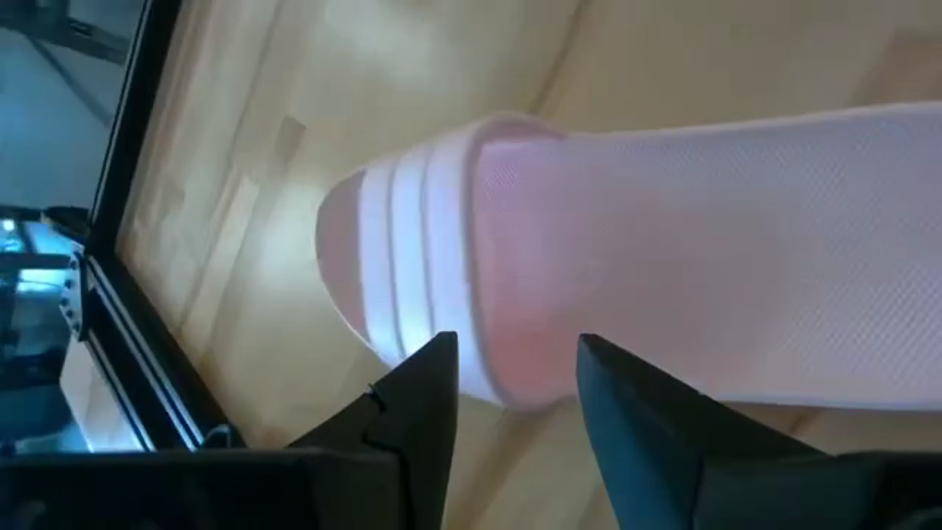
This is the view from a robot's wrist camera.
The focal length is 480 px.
Operator: Distance from the jaw tips to the pink slide along the approach axis? (in cm) Number only.
Robot: 4.9
Operator: If you want to line up with the pink slide, is it a left or a right move?
Robot: right
